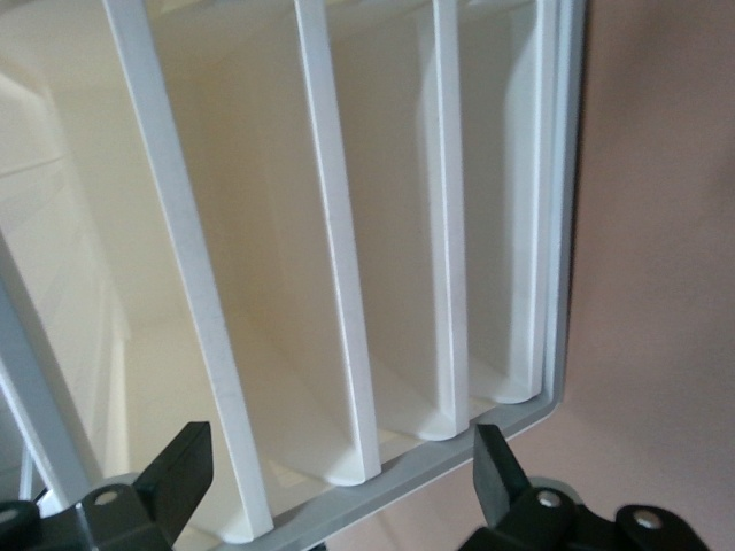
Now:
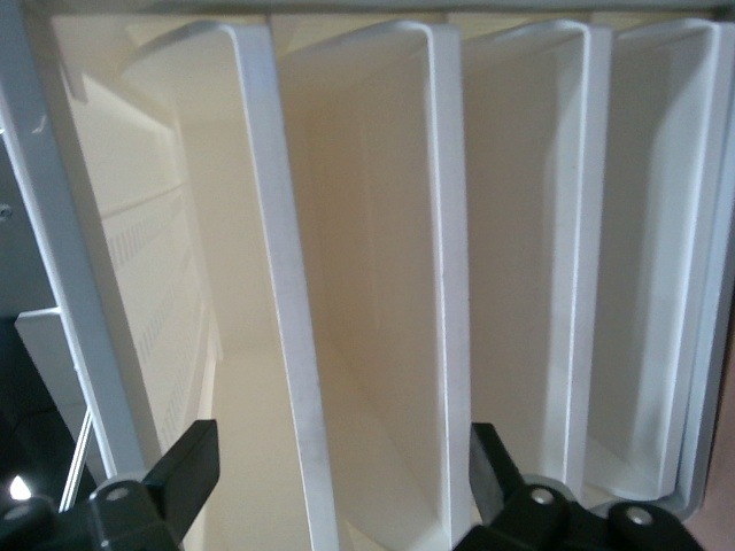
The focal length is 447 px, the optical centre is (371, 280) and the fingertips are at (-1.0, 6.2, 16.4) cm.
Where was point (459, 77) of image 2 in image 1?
[327, 38]
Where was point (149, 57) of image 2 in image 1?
[4, 17]
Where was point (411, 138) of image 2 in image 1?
[291, 97]
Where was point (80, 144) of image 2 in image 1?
out of view
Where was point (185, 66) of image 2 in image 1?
[51, 23]
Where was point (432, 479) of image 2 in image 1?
[342, 408]
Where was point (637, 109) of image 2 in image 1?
[489, 68]
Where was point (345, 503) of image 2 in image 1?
[267, 447]
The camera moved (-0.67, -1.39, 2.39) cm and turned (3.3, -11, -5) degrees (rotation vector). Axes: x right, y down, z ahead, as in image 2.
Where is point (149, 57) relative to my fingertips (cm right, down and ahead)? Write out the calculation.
Same point in image 1: (4, 17)
Lens distortion: small, but the shift is too small to rely on once the turn is undone
Estimated depth ≈ 17.1 cm
Right of the camera = (x - centre x) × depth / focal length = (149 - 371) × 17.1 / 447 = -8.5 cm
Down from the camera = (y - centre y) × depth / focal length = (57 - 280) × 17.1 / 447 = -8.5 cm
Offset = (right, down, depth) - fingertips = (-8.5, -8.5, 17.1) - (-1.0, 6.2, 16.4) = (-7.5, -14.7, 0.7) cm
Between the fingers? no
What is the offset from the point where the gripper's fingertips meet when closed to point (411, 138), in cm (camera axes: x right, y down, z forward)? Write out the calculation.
Same point in image 1: (291, 97)
Lens distortion: small
Corrected for the turn = (291, 97) rotated by (-3.3, 11, 5) degrees = (393, 126)
Disparity in x = 393 - 411 = -18 px
Pixels from centre = 393 - 371 = 22 px
Depth = (focal length × move right - pixels from centre × move ahead) / disparity = (447 × (-0.67) - 22 × 2.39) / (-18) = (-299.49 - 52.58) / (-18) = -352.07 / (-18) = 19.6 cm
Right of the camera = (x - centre x) × depth / focal length = (411 - 371) × 19.6 / 447 = 1.8 cm
Down from the camera = (y - centre y) × depth / focal length = (138 - 280) × 19.6 / 447 = -6.2 cm
Offset = (right, down, depth) - fingertips = (1.8, -6.2, 19.6) - (-1.0, 6.2, 16.4) = (2.8, -12.4, 3.2) cm
Between the fingers? no
